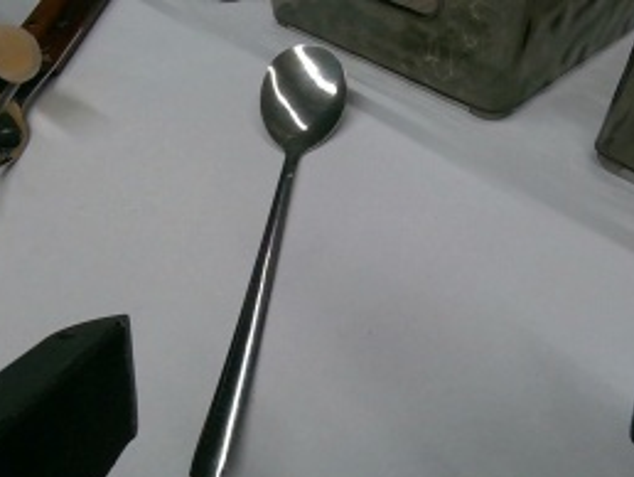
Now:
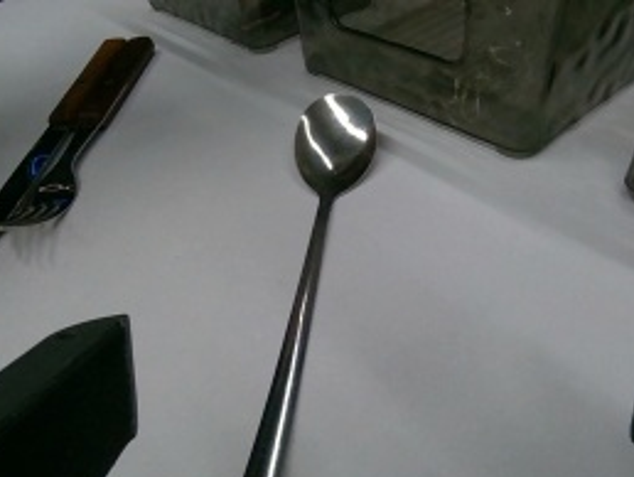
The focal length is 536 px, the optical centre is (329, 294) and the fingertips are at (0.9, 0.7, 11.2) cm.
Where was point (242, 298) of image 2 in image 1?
[202, 255]
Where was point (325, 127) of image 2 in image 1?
[293, 80]
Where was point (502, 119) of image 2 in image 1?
[476, 79]
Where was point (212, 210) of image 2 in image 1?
[172, 163]
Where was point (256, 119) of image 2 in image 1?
[221, 69]
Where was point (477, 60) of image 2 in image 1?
[453, 15]
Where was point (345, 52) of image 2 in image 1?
[315, 3]
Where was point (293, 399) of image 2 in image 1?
[253, 360]
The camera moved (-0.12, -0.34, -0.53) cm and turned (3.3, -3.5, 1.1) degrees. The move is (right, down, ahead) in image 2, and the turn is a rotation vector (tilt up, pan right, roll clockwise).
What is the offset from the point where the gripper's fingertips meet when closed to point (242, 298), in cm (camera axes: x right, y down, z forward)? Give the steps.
Match in image 1: (202, 255)
Lens distortion: small
Without the rotation = (202, 255) rotated by (-3.3, 3.5, -1.1) degrees = (236, 288)
Disparity in y = 288 − 298 = -10 px
Pixels from centre = 288 − 294 = -6 px
Depth = (focal length × move down − pixels from centre × move ahead) / disparity = (536 × (-0.34) − (-6) × (-0.53)) / (-10) = (-182.24 − 3.18) / (-10) = -185.42 / (-10) = 18.5 cm
Right of the camera = (x − centre x) × depth / focal length = (242 − 329) × 18.5 / 536 = -3.0 cm
Down from the camera = (y − centre y) × depth / focal length = (298 − 294) × 18.5 / 536 = 0.1 cm
Offset = (right, down, depth) − fingertips = (-3.0, 0.1, 18.5) − (0.9, 0.7, 11.2) = (-3.9, -0.6, 7.3) cm
Would the fingertips close on that exact spot? no
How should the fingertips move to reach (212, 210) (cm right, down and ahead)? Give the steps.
Match in image 1: (172, 163)
Lens distortion: small
Without the rotation = (172, 163) rotated by (-3.3, 3.5, -1.1) degrees = (207, 200)
Disparity in y = 200 − 210 = -10 px
Pixels from centre = 200 − 294 = -94 px
Depth = (focal length × move down − pixels from centre × move ahead) / disparity = (536 × (-0.34) − (-94) × (-0.53)) / (-10) = (-182.24 − 49.82) / (-10) = -232.06 / (-10) = 23.2 cm
Right of the camera = (x − centre x) × depth / focal length = (212 − 329) × 23.2 / 536 = -5.1 cm
Down from the camera = (y − centre y) × depth / focal length = (210 − 294) × 23.2 / 536 = -3.6 cm
Offset = (right, down, depth) − fingertips = (-5.1, -3.6, 23.2) − (0.9, 0.7, 11.2) = (-6.0, -4.3, 12.0) cm
Would the fingertips close on that exact spot? no
